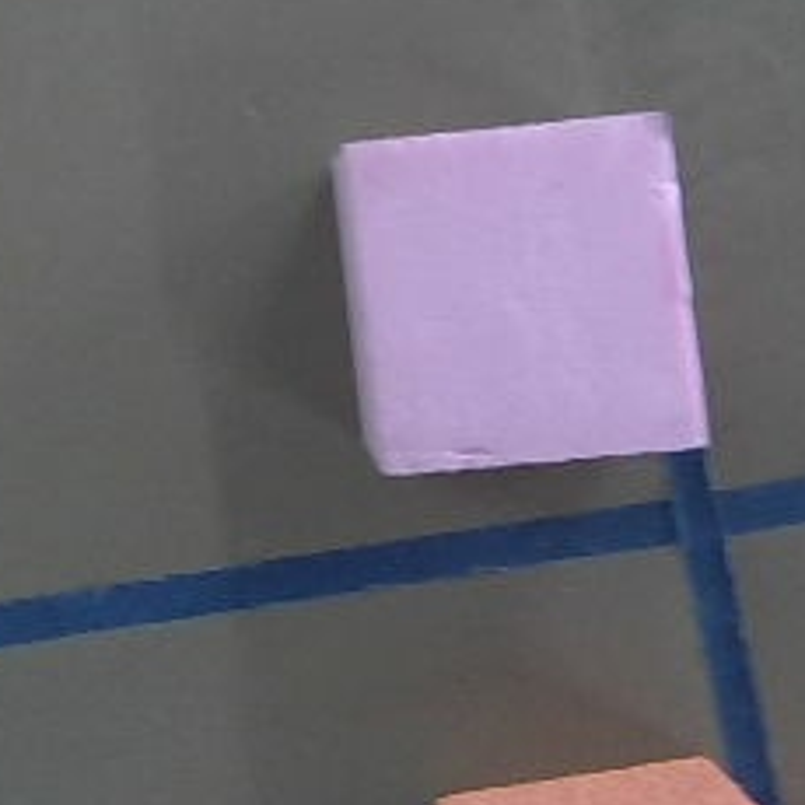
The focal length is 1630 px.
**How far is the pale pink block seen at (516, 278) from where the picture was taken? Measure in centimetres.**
Approx. 30.1 centimetres

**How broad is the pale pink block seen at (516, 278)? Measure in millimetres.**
Approx. 62 millimetres

